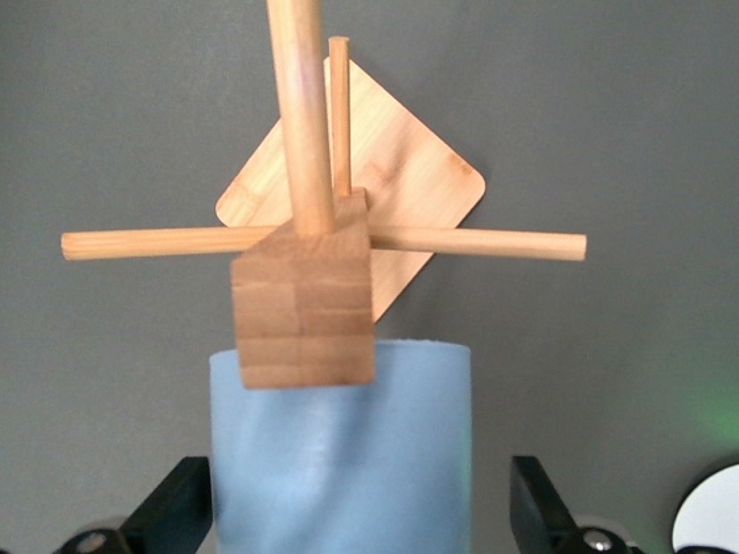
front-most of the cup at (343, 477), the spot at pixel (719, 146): The cup at (343, 477).
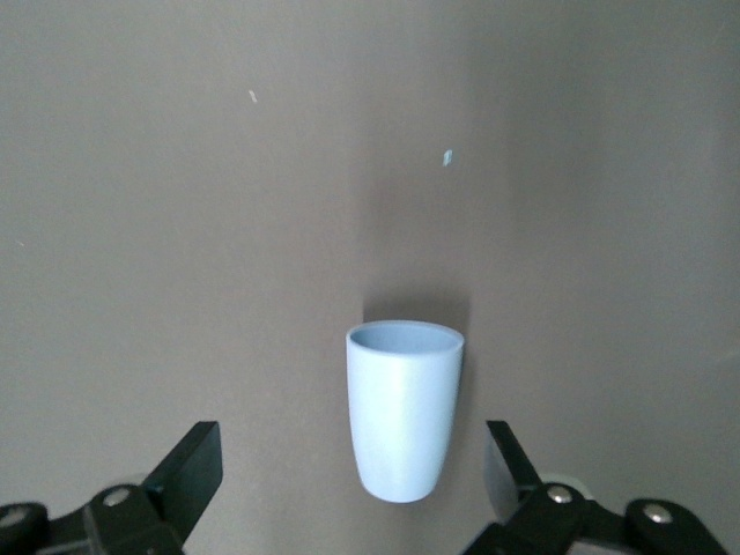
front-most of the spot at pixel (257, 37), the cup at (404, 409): The cup at (404, 409).
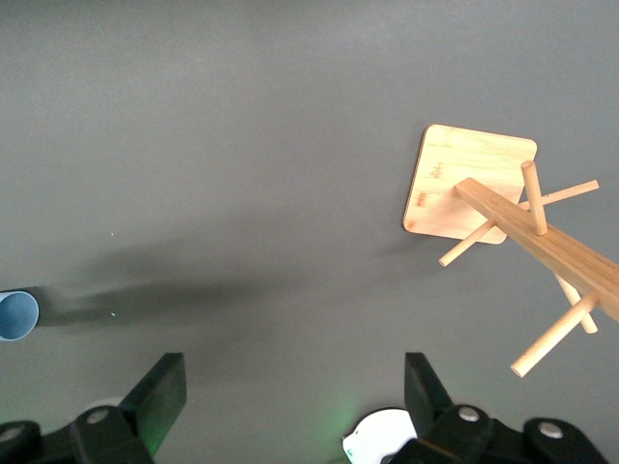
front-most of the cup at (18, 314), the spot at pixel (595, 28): The spot at pixel (595, 28).
